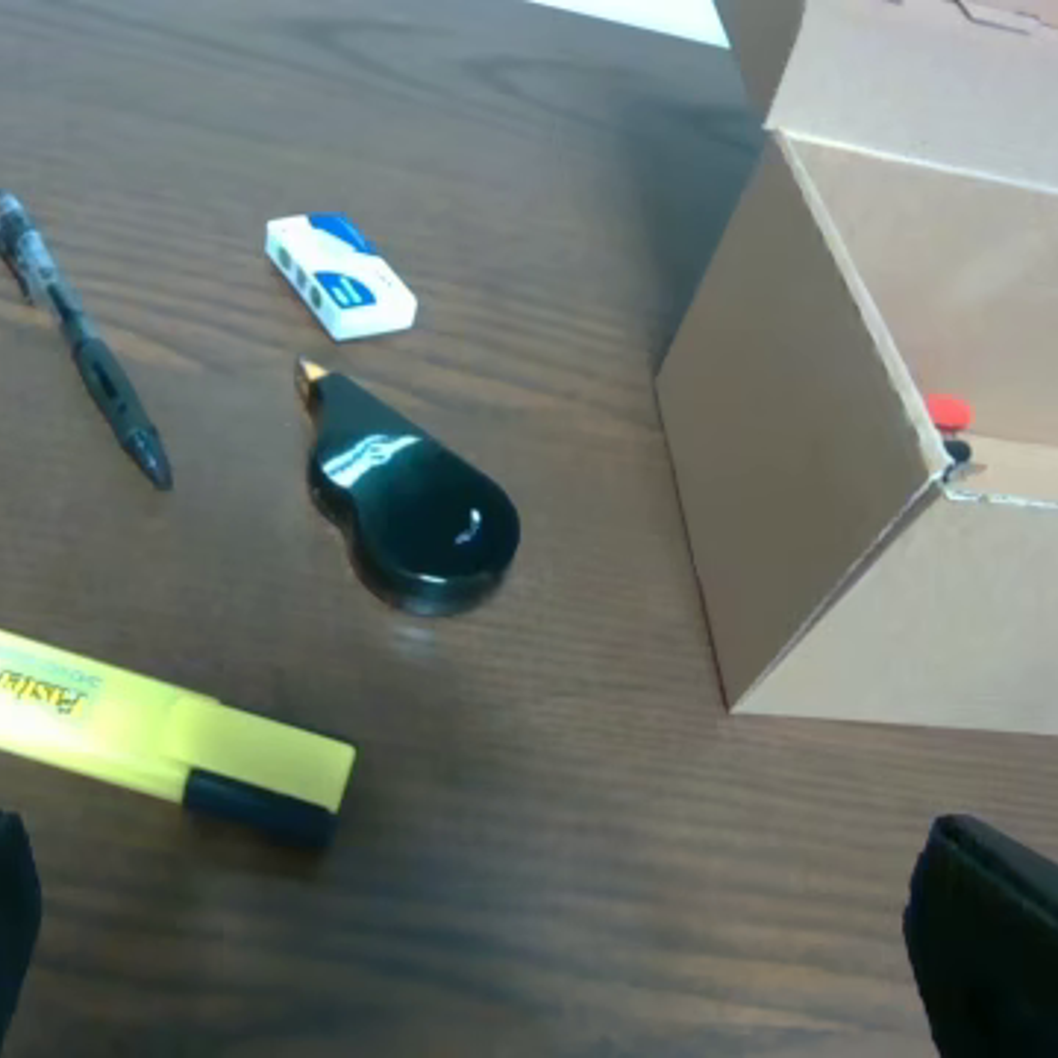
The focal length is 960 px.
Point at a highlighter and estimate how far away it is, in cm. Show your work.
Pixel: (77, 712)
Edge pixels: (72, 772), (107, 665)
Span in the image = sqrt((107 - 72)^2 + (772 - 665)^2) = 113 px
True span: about 2.4 cm
Depth = focal length * true span / span in the image = 960 * 2.4 / 113 = 20.4 cm
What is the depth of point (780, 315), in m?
0.257
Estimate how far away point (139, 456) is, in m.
0.265
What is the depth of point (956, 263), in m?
0.306
